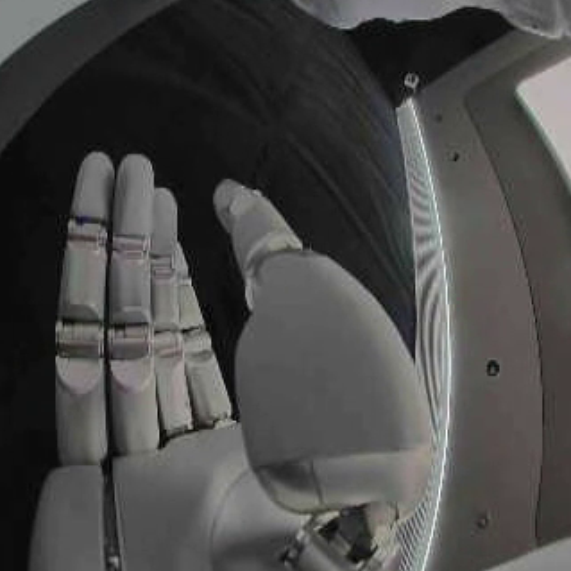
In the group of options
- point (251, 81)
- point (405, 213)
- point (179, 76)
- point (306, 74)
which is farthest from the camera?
point (405, 213)

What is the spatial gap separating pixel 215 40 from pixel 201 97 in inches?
12.70

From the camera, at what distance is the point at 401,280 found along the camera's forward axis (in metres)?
1.23

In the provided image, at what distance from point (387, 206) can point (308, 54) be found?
854mm

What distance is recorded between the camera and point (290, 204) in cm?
78.0

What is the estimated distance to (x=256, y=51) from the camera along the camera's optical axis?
885 mm

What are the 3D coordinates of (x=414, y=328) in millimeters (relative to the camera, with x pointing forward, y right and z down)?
(1224, 701, 180)

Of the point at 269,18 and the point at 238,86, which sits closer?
the point at 238,86

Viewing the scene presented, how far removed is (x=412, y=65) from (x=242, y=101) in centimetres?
245.3

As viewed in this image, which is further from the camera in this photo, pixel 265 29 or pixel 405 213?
pixel 405 213

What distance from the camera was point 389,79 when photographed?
7.259 feet

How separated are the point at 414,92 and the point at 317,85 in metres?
1.88

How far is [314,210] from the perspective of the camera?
858 mm

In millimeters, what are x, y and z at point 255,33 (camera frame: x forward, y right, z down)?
(921, -95, -977)

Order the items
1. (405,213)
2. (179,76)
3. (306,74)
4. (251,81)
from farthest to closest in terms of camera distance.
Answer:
(405,213)
(306,74)
(251,81)
(179,76)

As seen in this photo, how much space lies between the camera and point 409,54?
1989 mm

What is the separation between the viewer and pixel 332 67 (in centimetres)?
138.1

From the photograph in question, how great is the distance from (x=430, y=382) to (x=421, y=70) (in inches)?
99.03

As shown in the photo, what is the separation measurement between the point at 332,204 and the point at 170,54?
72.6 centimetres

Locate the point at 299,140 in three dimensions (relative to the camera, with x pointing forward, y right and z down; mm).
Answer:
(903, 71, -459)

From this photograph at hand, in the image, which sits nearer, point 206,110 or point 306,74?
point 206,110

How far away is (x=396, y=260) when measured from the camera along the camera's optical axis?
1231mm

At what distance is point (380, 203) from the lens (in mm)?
1262
